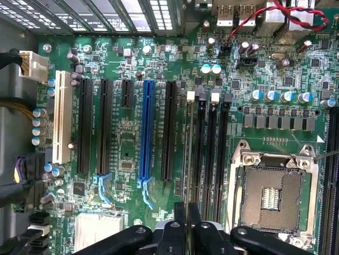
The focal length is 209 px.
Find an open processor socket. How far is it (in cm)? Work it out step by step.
Pixel: (273, 194)
Opposite edges: (228, 189), (316, 197)
Apparent size = √((316 − 228)² + (197 − 189)²) = 88 px
Physical size ≈ 7.8 cm
Depth = focal length × physical size / apparent size = 209 × 7.8 / 88 = 18.5 cm
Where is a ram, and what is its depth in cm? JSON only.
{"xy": [188, 154], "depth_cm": 19.3}
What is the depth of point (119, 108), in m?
0.201
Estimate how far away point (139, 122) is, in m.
0.200
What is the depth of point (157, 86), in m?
0.197
